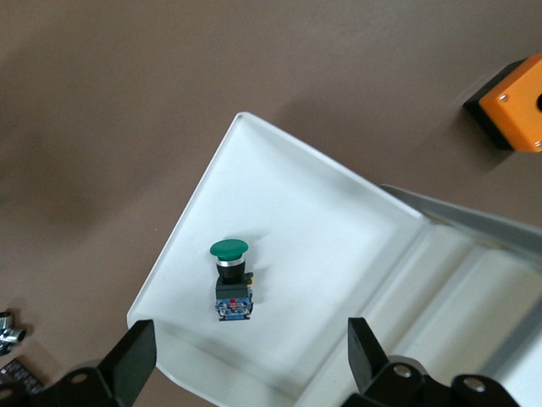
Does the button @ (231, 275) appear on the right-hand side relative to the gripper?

no

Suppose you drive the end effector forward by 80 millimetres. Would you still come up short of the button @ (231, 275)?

yes

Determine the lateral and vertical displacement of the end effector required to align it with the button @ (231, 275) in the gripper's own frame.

left 28 millimetres; down 28 millimetres

